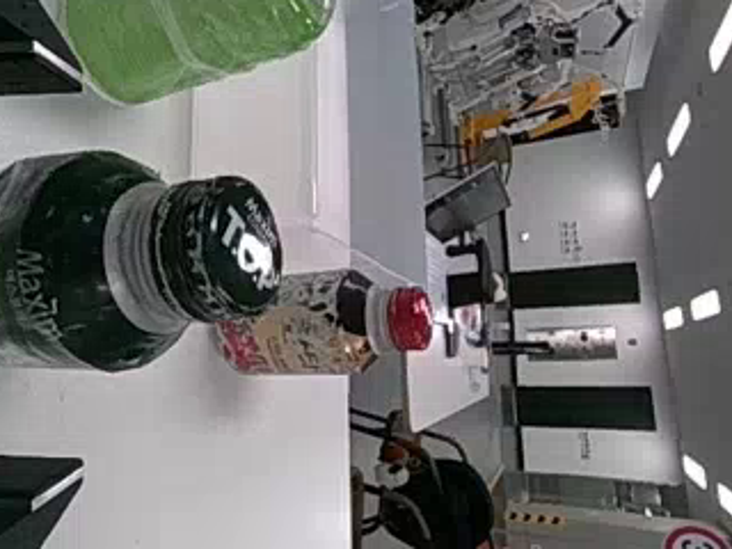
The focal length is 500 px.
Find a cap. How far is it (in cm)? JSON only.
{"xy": [216, 243], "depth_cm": 11.1}
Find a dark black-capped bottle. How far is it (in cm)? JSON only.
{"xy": [74, 257], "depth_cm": 10.1}
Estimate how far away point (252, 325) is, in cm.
29.2
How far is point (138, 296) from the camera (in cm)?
10.9
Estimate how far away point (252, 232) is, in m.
0.123
